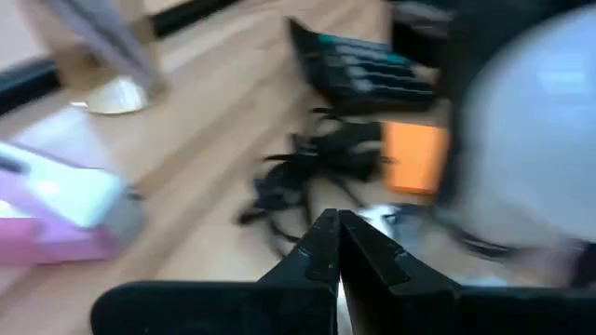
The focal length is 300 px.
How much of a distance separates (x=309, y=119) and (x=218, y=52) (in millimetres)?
144

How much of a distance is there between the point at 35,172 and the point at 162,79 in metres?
0.136

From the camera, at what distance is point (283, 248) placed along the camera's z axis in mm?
180

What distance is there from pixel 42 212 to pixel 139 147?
86 millimetres

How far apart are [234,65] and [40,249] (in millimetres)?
230

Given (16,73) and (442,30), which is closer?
(442,30)

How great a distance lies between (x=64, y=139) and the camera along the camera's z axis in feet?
0.742

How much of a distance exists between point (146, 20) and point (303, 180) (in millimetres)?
181

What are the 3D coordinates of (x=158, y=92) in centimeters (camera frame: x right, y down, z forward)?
(-12.6, -7.0, 26.7)

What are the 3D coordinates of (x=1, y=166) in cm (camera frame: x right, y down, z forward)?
(-17.1, -0.3, 17.1)

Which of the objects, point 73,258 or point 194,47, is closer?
point 73,258

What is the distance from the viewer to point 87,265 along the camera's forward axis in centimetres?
16.5

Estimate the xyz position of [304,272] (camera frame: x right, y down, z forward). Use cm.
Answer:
(0.1, 2.1, 6.1)

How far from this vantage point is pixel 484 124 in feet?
0.305

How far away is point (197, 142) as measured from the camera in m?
0.235

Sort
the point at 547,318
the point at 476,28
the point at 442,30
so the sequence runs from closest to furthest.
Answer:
1. the point at 547,318
2. the point at 476,28
3. the point at 442,30

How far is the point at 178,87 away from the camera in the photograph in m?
0.282

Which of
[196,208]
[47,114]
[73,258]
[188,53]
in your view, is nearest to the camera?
[73,258]

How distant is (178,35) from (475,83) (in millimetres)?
340

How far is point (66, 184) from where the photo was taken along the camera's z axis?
16.0 centimetres

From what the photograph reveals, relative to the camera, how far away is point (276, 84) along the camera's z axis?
29.7 cm

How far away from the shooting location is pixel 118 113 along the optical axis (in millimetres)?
250
